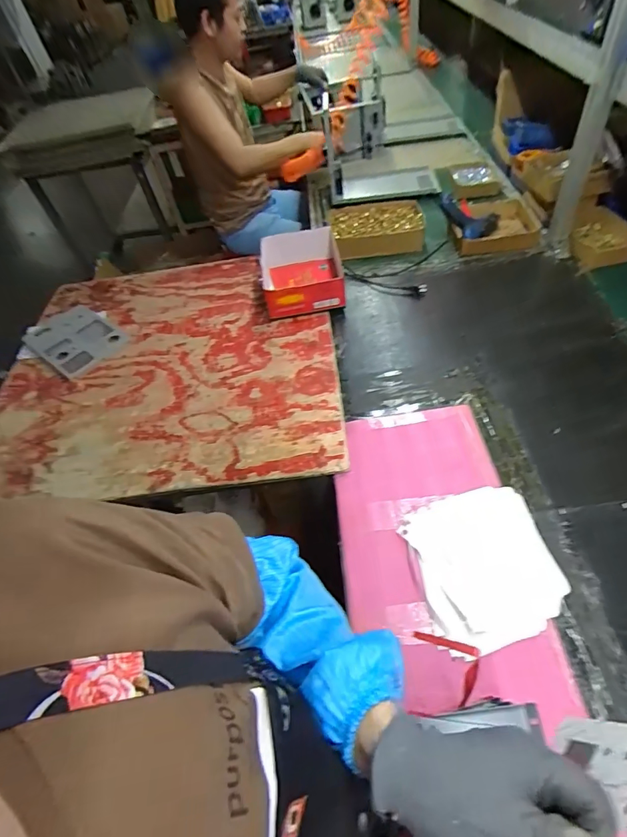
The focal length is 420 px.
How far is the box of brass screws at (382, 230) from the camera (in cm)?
126.4
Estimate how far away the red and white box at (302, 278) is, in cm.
111.8
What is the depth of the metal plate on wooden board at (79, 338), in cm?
111.6
